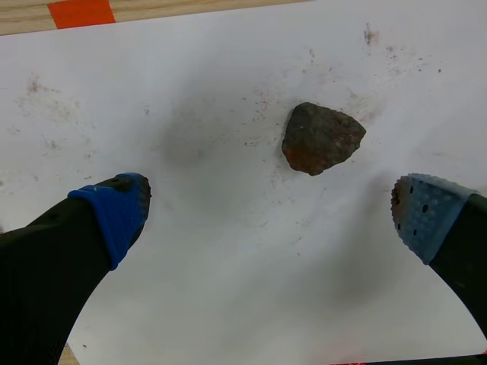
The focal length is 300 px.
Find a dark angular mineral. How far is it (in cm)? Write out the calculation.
Pixel: (319, 138)
Opposite edges: (284, 130), (353, 152)
Size in pixels = sqrt((353 - 284)^2 + (152 - 130)^2) = 72 px
True size ≈ 2.6 cm
Distance = focal length * true size / size in pixels = 300 * 2.6 / 72 = 10.8 cm
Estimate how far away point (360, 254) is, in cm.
15.0
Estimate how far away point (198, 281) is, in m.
0.16
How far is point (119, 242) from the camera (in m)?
0.09
